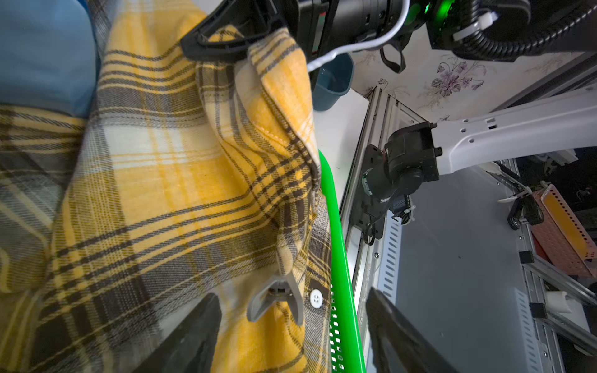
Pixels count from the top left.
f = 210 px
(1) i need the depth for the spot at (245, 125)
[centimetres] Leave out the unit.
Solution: 12.2
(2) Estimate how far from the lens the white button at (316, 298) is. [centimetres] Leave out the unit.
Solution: 17.3
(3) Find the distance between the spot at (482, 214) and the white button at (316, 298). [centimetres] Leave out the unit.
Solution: 61.9
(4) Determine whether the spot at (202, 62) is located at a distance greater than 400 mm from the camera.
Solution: No
